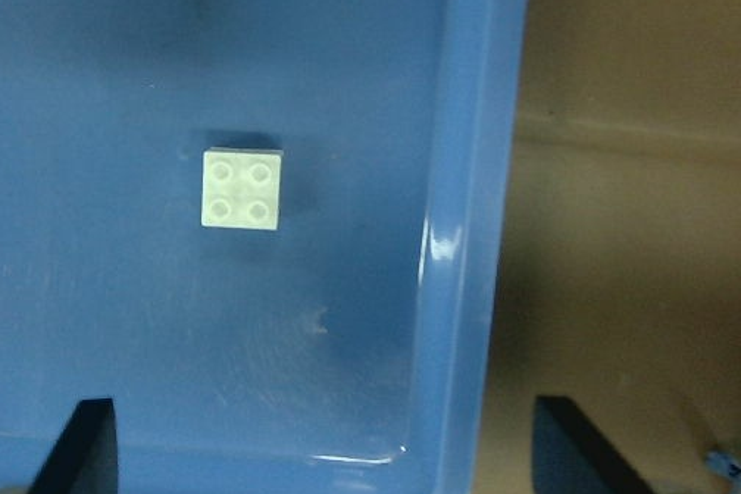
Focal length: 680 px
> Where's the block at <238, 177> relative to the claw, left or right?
left
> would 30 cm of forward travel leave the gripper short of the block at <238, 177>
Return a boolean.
false
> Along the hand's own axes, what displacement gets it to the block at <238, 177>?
left by 2.8 cm / up by 3.7 cm / forward by 12.7 cm
